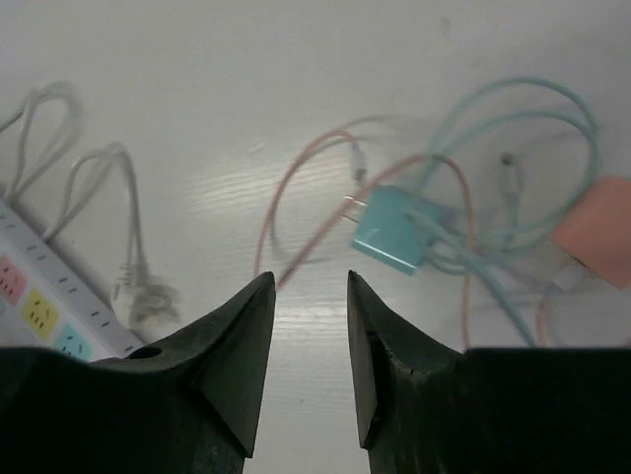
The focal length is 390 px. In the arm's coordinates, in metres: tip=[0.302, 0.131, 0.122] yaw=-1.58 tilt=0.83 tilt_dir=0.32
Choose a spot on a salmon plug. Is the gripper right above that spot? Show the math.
Salmon plug: at (596, 232)
Spot straight below the gripper: (368, 250)
Error right in the picture ≈ 0.119 m
Error up in the picture ≈ 0.014 m
Picture right, in the arm's axes = (cos(yaw), sin(yaw)) = (cos(-1.58), sin(-1.58)) = (-0.009, -1.000)
Picture up, in the arm's axes = (-sin(yaw), cos(yaw)) = (1.000, -0.009)
Move = error right * picture right + error up * picture up = 0.119 * (-0.009, -1.000) + 0.014 * (1.000, -0.009) = (0.013, -0.119) m
Target = tip + move = (0.302, 0.131) + (0.013, -0.119) = (0.315, 0.012) m
Distance to move = sqrt(0.013^2 + (-0.119)^2) = 0.120 m
Lined up (within 0.02 m)? 0.120 >= 0.02, so no
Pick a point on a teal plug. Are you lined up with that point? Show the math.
Teal plug: at (394, 229)
Spot straight below the gripper: (368, 250)
Error right in the picture ≈ 0.016 m
Error up in the picture ≈ 0.013 m
Picture right, in the arm's axes = (cos(yaw), sin(yaw)) = (cos(-1.58), sin(-1.58)) = (-0.009, -1.000)
Picture up, in the arm's axes = (-sin(yaw), cos(yaw)) = (1.000, -0.009)
Move = error right * picture right + error up * picture up = 0.016 * (-0.009, -1.000) + 0.013 * (1.000, -0.009) = (0.013, -0.016) m
Target = tip + move = (0.302, 0.131) + (0.013, -0.016) = (0.315, 0.115) m
Distance to move = sqrt(0.013^2 + (-0.016)^2) = 0.021 m
Lined up (within 0.02 m)? 0.021 >= 0.02, so no
